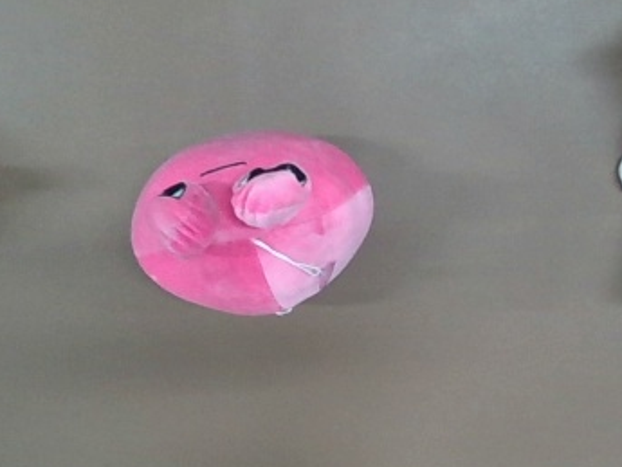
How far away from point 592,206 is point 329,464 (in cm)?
35.5

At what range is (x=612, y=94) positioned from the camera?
58.9 centimetres

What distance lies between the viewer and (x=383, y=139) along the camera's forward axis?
0.623 metres

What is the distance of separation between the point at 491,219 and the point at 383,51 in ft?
0.580

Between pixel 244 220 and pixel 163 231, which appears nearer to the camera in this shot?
pixel 163 231

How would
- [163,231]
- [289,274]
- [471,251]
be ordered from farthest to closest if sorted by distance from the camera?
[471,251] > [289,274] > [163,231]

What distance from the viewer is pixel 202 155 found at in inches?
20.86

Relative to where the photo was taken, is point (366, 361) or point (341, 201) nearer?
point (341, 201)

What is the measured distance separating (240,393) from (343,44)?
341mm

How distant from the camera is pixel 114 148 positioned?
65.3cm

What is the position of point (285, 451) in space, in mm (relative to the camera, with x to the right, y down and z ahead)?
(-24, 216, 688)

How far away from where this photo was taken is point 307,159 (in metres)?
0.517

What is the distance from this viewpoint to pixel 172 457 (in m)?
0.703

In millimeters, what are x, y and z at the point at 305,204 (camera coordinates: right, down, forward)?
(-3, -20, 498)

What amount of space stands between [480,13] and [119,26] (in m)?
0.311

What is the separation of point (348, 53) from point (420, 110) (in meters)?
0.080

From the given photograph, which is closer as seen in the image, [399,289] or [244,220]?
[244,220]

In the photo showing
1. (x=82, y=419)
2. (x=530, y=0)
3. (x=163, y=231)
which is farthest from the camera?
(x=82, y=419)

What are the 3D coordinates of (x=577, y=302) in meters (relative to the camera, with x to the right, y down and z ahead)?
(0.249, 0.064, 0.626)

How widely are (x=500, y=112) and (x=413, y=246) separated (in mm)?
142

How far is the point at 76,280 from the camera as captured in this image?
2.233 feet

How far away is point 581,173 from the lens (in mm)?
605

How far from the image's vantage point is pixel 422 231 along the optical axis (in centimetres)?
63.3
